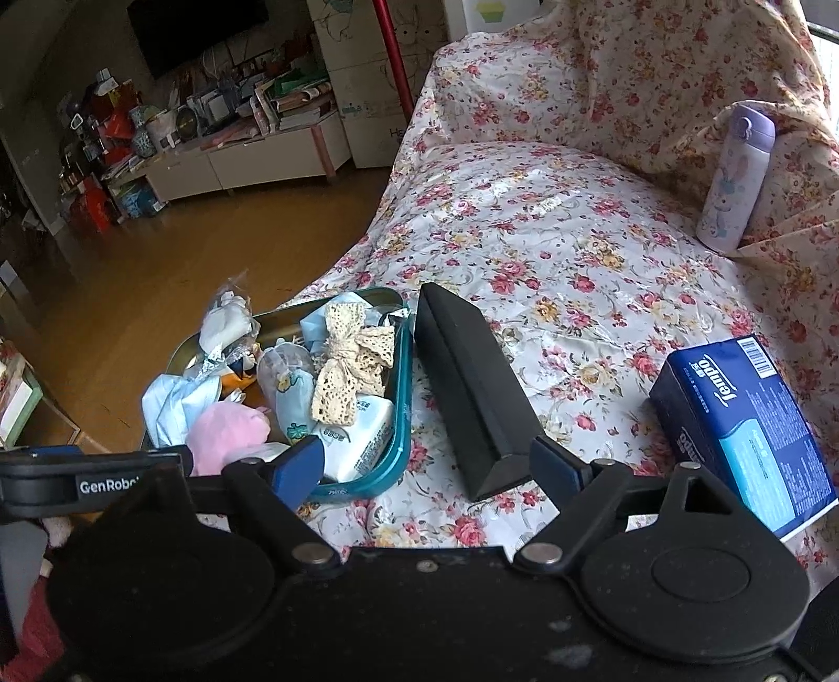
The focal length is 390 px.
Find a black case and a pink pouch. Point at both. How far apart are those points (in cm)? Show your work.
Black case: at (467, 383), depth ~ 24.2 cm
Pink pouch: at (225, 429), depth ~ 27.2 cm
Gap across the image ~ 18.8 cm
Depth gap = 27.2 - 24.2 = 3.0 cm
Distance = sqrt(gap across the image**2 + depth gap**2) = sqrt(18.8**2 + 3.0**2) = 19.0 cm
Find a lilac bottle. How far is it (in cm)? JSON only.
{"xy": [734, 178], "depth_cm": 30.8}
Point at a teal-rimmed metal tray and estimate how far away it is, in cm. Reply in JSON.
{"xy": [404, 398], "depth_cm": 27.9}
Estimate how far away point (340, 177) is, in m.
1.557
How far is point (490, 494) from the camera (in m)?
0.246
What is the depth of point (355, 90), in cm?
127.4
